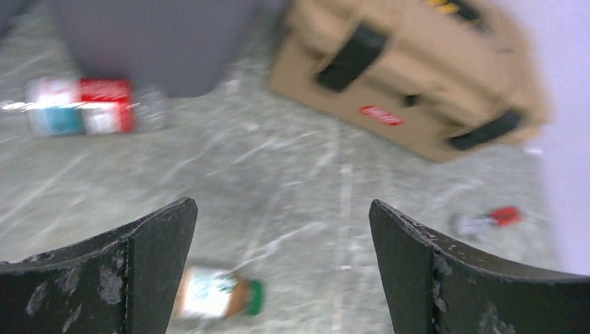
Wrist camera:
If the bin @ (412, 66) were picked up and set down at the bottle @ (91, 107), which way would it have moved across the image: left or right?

left

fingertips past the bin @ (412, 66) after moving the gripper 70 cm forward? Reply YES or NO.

YES

